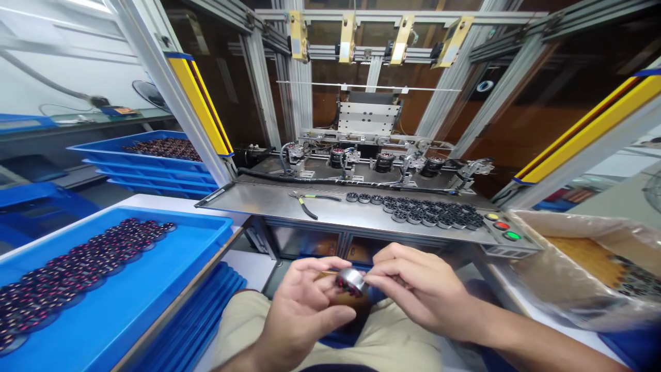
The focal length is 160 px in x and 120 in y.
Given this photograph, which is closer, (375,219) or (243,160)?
(375,219)

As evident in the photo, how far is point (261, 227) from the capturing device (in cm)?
69.2

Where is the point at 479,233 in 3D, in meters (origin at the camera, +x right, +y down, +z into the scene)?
(0.368, 0.153, 0.407)

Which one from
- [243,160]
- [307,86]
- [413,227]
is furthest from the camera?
[307,86]

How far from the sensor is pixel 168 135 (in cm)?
88.5

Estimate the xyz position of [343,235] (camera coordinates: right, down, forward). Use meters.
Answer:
(0.044, 0.277, 0.706)

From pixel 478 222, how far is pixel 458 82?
1.05 metres

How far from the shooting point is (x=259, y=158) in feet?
2.29

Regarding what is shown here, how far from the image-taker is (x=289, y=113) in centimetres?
114.9

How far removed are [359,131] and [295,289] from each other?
765 mm

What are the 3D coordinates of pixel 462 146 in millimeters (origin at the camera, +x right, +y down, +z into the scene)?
(631, -260, 785)

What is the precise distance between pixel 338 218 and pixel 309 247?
848 millimetres

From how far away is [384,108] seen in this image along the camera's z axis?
2.198 feet

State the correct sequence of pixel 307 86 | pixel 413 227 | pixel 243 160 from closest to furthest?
pixel 413 227, pixel 243 160, pixel 307 86

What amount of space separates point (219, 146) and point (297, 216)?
33.1 centimetres

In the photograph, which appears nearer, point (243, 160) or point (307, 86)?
point (243, 160)

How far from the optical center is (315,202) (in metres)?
0.48

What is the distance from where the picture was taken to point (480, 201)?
20.24 inches

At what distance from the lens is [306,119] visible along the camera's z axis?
1189 millimetres

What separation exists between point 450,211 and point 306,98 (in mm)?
1201

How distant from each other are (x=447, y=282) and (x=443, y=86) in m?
1.31

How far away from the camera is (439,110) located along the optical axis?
103.0 centimetres
